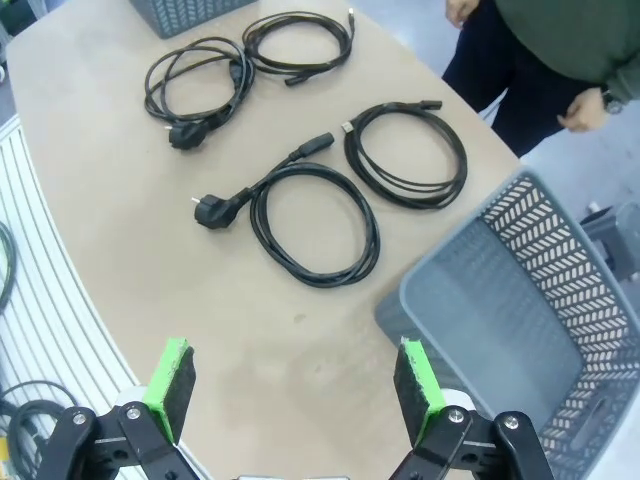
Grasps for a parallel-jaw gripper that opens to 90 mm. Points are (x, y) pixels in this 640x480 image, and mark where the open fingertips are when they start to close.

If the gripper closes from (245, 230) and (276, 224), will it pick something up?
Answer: Yes

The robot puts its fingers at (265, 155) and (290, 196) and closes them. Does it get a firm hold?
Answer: Yes

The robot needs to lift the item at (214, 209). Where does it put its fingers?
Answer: [[251, 238], [276, 223]]

